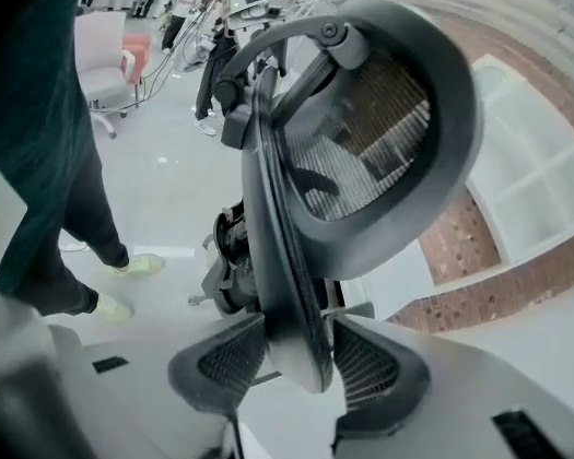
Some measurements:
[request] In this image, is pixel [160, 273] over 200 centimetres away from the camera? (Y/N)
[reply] N
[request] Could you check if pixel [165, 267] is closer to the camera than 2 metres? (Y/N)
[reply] Y
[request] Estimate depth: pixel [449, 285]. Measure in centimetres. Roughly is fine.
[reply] Looks like 61 centimetres.
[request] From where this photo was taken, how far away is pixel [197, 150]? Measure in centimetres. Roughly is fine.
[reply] 136 centimetres from the camera.
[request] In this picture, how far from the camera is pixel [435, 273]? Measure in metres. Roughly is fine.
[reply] Roughly 0.80 metres.
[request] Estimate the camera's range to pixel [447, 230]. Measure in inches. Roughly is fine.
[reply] Roughly 30 inches.
